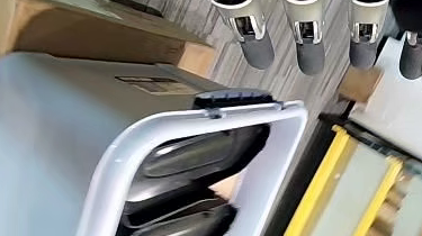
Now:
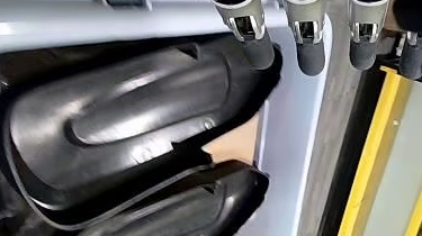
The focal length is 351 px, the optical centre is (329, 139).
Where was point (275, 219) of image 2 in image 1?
out of view
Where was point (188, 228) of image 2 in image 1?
out of view
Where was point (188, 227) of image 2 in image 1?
out of view
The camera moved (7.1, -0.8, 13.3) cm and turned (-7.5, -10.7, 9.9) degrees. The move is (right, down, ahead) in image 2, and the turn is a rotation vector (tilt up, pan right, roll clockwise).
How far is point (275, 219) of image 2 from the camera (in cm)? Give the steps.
Same point in image 1: out of view, so can't triangulate
Depth by eye ≈ 55.6 cm
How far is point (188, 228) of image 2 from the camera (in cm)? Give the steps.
Same point in image 1: out of view, so can't triangulate
Depth by eye ≈ 41.1 cm
